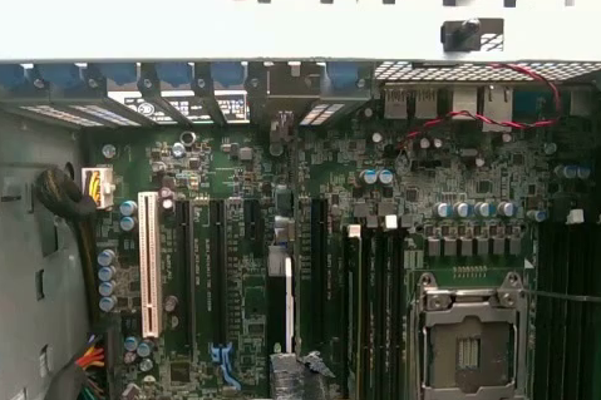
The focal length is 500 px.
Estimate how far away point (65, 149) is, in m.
0.275
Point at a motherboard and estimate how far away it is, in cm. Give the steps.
Position in the image: (365, 246)
Edges: (98, 245), (539, 268)
Size in the image = √((539 − 98)² + (268 − 245)²) = 442 px
Physical size ≈ 27.6 cm
Depth = focal length × physical size ÷ size in the image = 500 × 27.6 ÷ 442 = 31.2 cm
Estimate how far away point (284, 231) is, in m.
0.236
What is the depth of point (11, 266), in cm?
21.4
